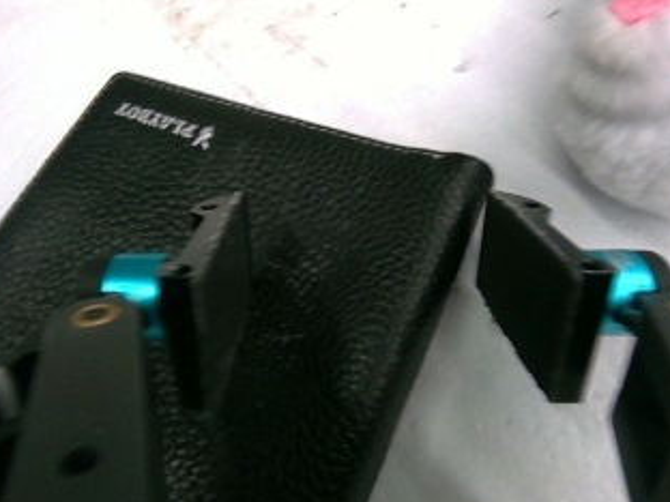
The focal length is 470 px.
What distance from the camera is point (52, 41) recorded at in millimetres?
165

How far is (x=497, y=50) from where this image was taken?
0.134 metres

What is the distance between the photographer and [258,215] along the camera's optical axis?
109 millimetres

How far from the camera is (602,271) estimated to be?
0.229 feet

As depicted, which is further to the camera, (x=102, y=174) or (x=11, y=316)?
(x=102, y=174)

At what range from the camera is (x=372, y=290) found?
3.81 inches

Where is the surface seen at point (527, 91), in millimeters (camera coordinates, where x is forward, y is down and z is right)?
(127, -43, 52)

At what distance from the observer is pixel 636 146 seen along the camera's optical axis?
85 mm

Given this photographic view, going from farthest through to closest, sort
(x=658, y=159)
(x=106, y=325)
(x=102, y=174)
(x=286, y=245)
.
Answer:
1. (x=102, y=174)
2. (x=286, y=245)
3. (x=658, y=159)
4. (x=106, y=325)

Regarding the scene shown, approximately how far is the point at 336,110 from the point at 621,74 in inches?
2.96

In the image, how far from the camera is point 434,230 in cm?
9.9

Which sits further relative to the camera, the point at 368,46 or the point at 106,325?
the point at 368,46

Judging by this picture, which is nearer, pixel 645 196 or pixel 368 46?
pixel 645 196

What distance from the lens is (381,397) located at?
8.9cm

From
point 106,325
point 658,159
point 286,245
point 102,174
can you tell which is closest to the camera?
point 106,325

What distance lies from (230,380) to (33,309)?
53mm

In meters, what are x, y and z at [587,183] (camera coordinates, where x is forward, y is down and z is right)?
(0.116, -0.017, 0.062)

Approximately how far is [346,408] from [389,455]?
0.017 metres

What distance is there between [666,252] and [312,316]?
8.2 centimetres

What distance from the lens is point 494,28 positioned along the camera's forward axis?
137 mm

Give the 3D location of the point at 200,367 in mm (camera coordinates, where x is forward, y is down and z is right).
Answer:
(74, 19, -21)

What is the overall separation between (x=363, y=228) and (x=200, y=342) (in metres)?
0.045

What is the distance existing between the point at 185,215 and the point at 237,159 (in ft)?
0.063
